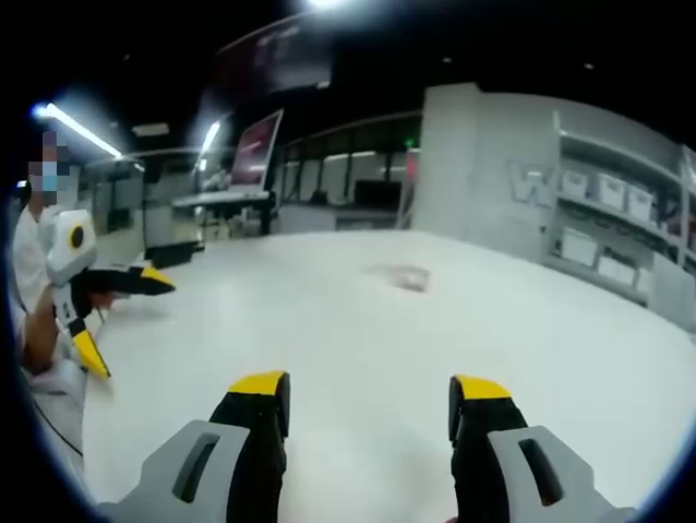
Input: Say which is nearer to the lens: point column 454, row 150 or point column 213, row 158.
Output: point column 454, row 150
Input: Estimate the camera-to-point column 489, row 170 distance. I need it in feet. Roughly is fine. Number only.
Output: 7
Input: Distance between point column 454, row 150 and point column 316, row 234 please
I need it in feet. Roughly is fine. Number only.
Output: 8
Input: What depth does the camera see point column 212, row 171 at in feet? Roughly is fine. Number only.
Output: 12
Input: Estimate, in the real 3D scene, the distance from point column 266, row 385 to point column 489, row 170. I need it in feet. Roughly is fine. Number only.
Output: 10
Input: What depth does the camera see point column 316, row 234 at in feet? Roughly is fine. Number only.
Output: 3
